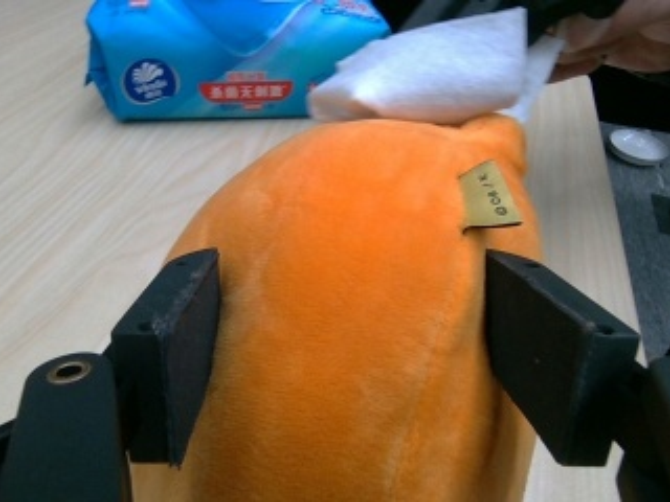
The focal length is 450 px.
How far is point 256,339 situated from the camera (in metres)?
0.08

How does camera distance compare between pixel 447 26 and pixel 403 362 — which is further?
pixel 447 26

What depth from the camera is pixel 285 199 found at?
9.3cm

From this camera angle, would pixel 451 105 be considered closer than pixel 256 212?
No

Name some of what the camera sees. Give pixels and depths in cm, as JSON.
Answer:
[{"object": "small tan tag", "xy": [490, 195], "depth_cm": 9.1}]

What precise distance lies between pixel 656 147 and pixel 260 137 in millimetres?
1531

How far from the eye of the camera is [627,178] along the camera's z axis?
4.495 ft

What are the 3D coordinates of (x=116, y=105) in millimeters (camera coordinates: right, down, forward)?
(-145, -96, 290)

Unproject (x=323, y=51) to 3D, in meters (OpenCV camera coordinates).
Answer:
(-0.008, -0.127, 0.288)

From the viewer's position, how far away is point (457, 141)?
0.384 feet

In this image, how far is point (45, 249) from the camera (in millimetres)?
223

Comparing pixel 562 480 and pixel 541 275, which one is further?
pixel 562 480

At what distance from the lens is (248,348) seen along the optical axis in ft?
0.27

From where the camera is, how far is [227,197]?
0.10 metres

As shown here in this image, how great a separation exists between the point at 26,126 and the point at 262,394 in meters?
0.32

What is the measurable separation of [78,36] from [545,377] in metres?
0.47

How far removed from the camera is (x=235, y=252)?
0.09m

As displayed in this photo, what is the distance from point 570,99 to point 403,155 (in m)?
0.32
